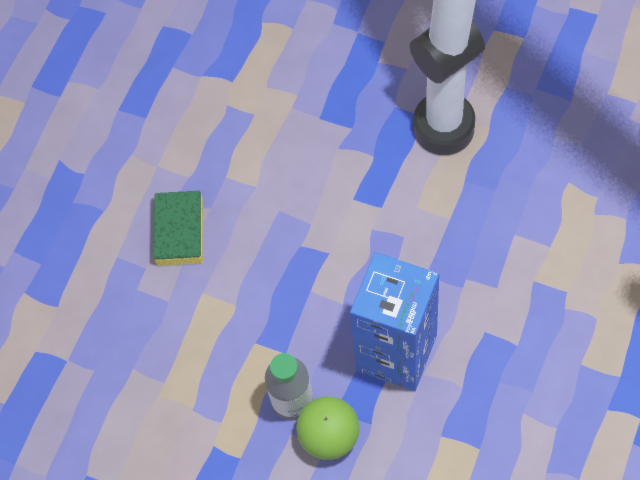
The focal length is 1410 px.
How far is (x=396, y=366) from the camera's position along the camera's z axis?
161.6 cm

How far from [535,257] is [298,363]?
0.344 meters

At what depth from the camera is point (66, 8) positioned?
1.930m

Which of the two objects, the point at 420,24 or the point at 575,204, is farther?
the point at 420,24

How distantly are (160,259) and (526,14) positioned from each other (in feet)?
1.932

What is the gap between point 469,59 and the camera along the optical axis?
5.334 ft

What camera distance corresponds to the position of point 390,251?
1751mm

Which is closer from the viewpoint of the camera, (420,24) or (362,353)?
(362,353)

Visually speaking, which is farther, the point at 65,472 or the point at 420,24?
the point at 420,24

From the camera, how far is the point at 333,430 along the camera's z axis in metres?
1.593

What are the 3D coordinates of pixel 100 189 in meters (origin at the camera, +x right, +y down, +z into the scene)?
(-0.282, -0.065, 1.812)

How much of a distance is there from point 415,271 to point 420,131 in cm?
30.5

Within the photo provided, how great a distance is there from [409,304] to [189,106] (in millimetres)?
497

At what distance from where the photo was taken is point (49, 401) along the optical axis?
5.569 ft

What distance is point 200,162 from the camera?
181.9cm

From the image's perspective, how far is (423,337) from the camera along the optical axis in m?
1.575

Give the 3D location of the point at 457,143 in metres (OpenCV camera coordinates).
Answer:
(0.173, -0.121, 1.774)
